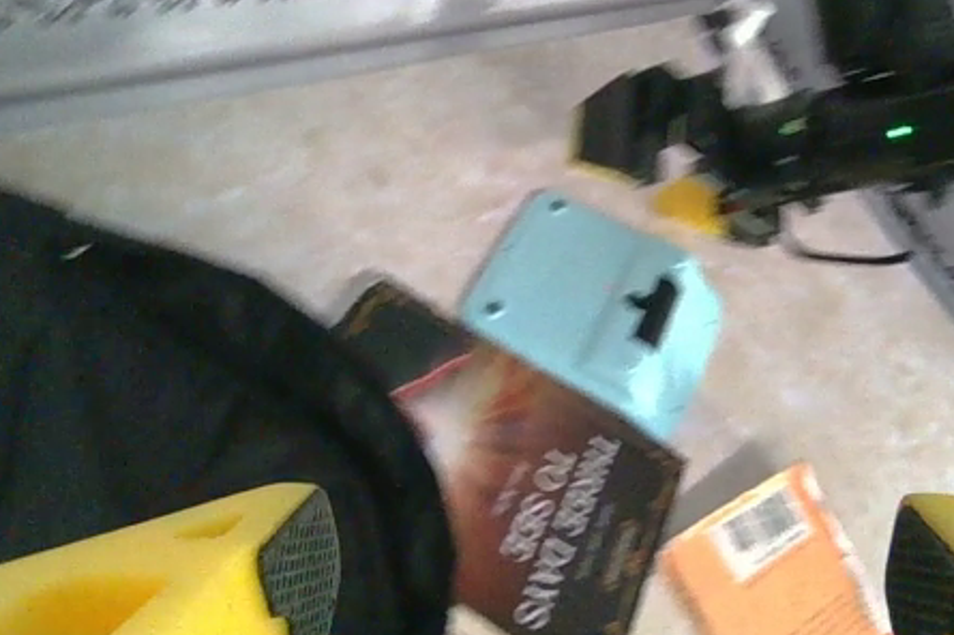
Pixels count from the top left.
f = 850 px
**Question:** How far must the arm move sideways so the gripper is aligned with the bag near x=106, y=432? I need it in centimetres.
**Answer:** 19.0 centimetres to the left

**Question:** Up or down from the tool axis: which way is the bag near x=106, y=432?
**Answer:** down

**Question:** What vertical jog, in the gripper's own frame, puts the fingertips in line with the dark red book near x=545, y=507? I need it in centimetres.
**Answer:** 25.4 centimetres down

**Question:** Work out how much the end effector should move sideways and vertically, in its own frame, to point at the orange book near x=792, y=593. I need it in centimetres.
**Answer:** 9.7 centimetres to the right and 30.3 centimetres down

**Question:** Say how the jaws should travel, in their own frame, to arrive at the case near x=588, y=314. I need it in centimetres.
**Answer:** 1.3 centimetres to the left, 19.4 centimetres down and 35.4 centimetres forward

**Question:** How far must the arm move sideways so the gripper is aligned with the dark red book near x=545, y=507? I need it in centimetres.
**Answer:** 3.4 centimetres to the left

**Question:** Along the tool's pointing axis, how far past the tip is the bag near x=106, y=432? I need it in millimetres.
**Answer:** 177 millimetres

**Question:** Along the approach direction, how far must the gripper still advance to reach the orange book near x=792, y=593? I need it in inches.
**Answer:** 9.8 inches

